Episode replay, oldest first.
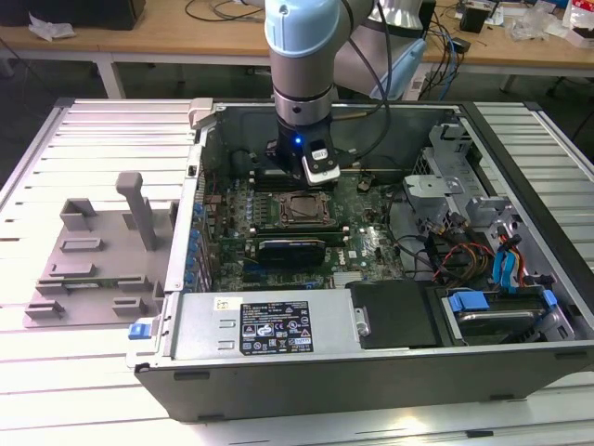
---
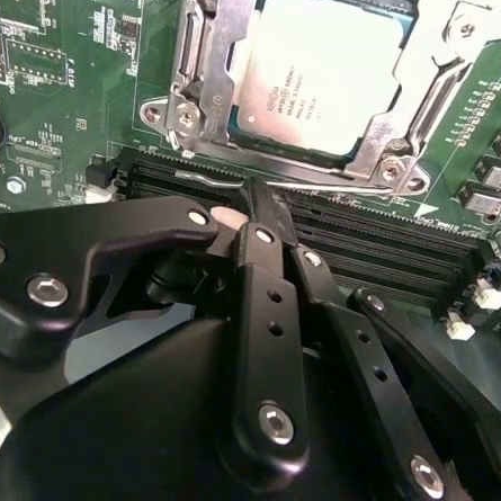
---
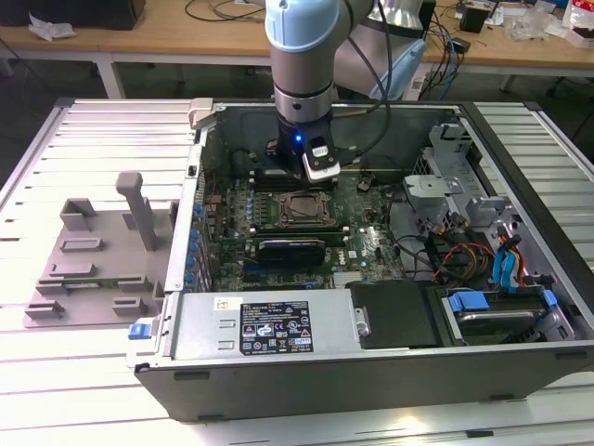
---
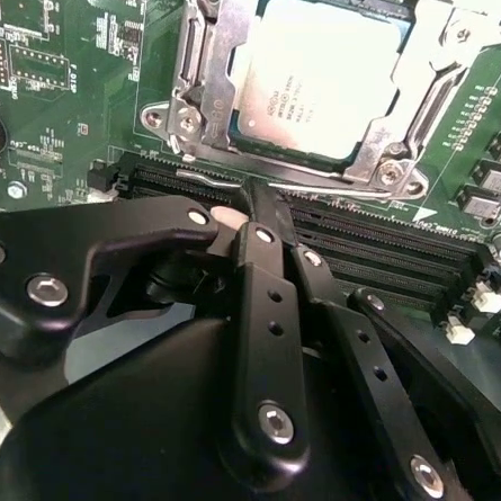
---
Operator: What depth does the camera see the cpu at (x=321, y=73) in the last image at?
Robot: 131 mm or so.
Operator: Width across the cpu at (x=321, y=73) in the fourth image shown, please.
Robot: roughly 44 mm
